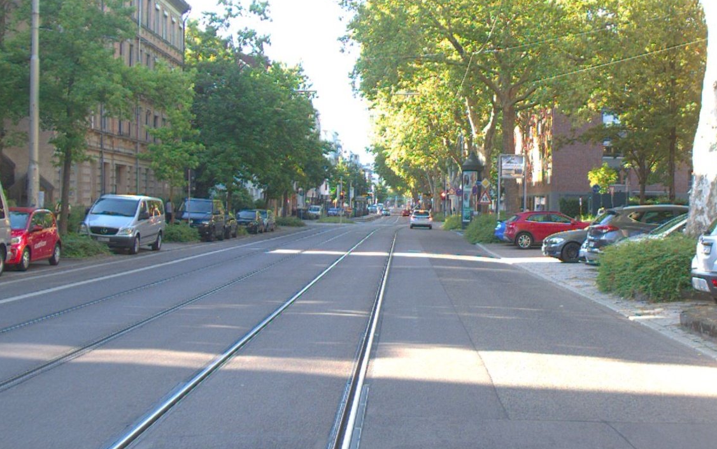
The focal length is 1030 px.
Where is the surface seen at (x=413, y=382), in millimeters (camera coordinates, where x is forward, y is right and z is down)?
(9258, 497, 1348)

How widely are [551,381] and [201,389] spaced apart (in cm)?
312

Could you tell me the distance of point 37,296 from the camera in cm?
1785

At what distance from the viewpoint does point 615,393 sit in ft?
28.9

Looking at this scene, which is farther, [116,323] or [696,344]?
[116,323]

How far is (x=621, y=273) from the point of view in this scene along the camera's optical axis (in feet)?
61.1

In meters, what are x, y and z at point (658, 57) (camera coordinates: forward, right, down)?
(47.82, 14.23, -7.54)

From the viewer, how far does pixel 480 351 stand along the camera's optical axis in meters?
11.2

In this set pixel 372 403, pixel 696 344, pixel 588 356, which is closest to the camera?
pixel 372 403

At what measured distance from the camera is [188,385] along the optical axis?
8995mm

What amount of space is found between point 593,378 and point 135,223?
2756 centimetres

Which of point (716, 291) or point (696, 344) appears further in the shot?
point (716, 291)

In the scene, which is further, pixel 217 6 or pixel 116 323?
pixel 217 6

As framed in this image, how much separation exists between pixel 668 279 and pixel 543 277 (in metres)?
8.47

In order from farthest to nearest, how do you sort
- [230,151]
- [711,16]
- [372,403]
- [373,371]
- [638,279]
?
[230,151] → [711,16] → [638,279] → [373,371] → [372,403]

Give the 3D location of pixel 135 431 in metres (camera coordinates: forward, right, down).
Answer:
(7.19, -1.53, 1.35)

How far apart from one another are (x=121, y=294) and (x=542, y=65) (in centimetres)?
3092

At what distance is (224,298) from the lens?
17.4m

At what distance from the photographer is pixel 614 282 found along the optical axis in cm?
1894

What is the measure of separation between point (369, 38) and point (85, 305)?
127ft

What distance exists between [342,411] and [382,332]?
5.18 meters

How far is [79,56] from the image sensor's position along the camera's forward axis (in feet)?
103

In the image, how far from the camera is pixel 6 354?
10849 millimetres
